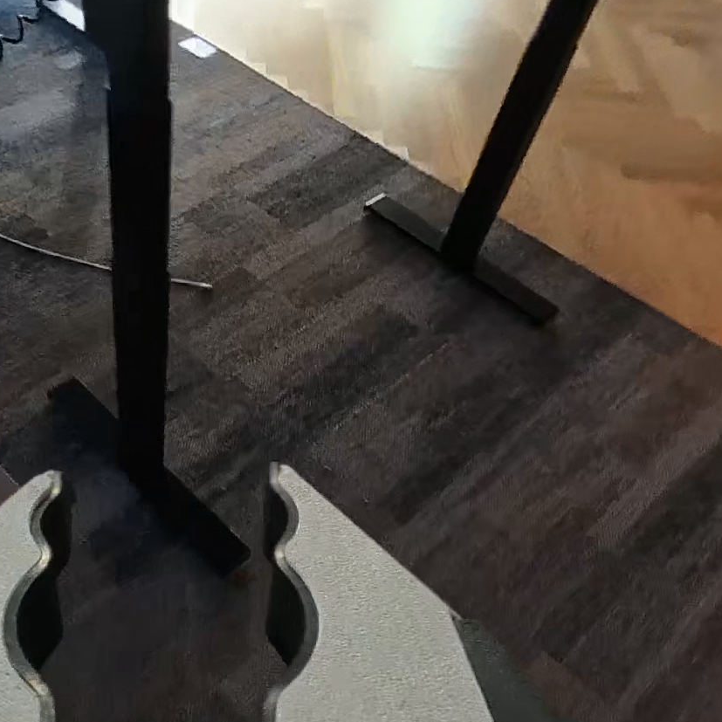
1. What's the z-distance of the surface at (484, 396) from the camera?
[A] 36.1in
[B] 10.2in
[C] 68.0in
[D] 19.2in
C
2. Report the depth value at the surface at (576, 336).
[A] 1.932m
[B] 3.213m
A
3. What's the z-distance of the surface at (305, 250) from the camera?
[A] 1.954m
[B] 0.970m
A
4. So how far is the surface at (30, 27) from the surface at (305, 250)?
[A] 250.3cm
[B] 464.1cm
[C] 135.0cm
C
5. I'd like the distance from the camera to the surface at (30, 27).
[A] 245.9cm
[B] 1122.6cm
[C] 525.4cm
A
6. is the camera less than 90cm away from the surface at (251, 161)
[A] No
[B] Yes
A
